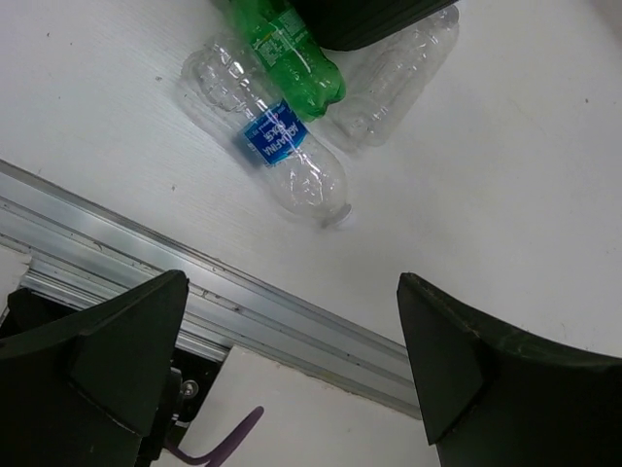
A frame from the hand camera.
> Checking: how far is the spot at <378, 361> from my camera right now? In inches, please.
Around 19.5 inches.
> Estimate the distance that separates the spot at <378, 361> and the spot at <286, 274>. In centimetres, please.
~17.8 centimetres
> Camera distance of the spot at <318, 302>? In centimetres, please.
The spot at <318, 302> sits about 45.2 centimetres away.
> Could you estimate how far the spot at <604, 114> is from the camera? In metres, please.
Roughly 0.626 metres from the viewpoint.
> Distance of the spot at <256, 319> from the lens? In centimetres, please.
Around 42.5 centimetres.
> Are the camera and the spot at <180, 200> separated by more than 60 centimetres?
no
